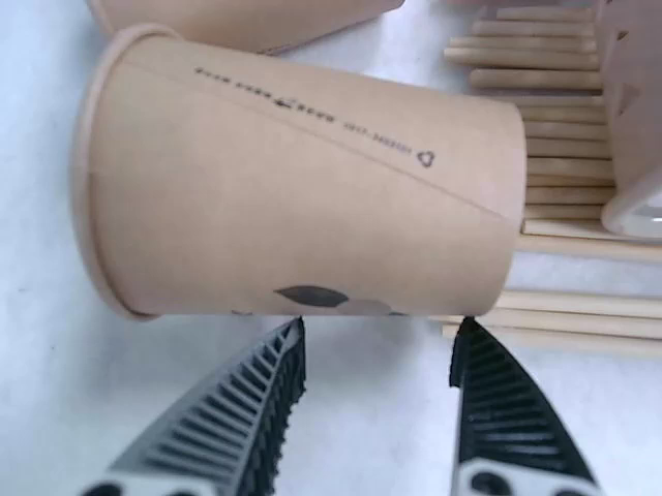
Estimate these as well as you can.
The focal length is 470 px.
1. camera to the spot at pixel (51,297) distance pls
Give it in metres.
0.168m
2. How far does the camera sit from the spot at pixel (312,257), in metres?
0.093m
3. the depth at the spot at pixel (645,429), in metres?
0.127m
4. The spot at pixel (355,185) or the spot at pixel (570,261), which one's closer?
The spot at pixel (355,185)
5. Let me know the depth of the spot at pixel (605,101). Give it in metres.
0.146m
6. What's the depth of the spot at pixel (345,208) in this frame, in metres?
0.088m
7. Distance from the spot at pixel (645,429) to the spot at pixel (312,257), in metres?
0.107m
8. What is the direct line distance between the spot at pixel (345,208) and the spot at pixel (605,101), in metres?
0.108m
